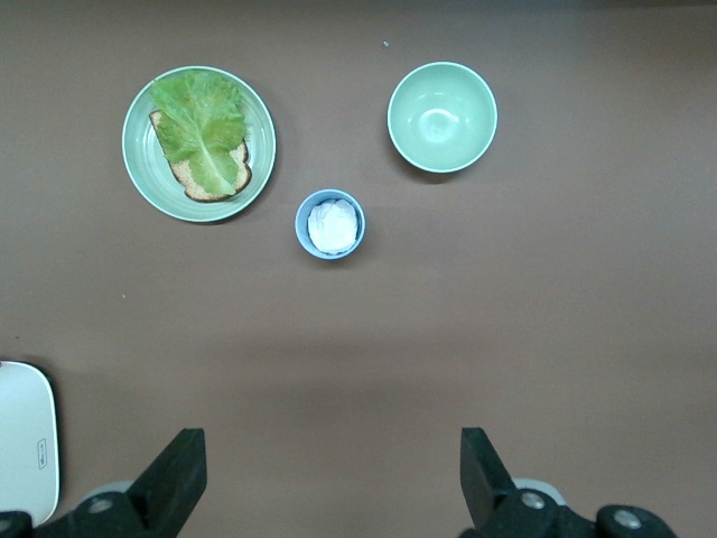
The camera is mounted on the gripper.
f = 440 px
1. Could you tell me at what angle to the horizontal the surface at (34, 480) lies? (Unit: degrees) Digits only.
88
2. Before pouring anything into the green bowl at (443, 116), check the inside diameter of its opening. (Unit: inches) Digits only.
5
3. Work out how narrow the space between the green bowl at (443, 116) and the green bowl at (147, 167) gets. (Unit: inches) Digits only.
6
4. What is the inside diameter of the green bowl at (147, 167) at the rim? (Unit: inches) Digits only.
7
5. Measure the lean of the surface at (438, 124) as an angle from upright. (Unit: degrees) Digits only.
83
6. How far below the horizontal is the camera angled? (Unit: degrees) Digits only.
87
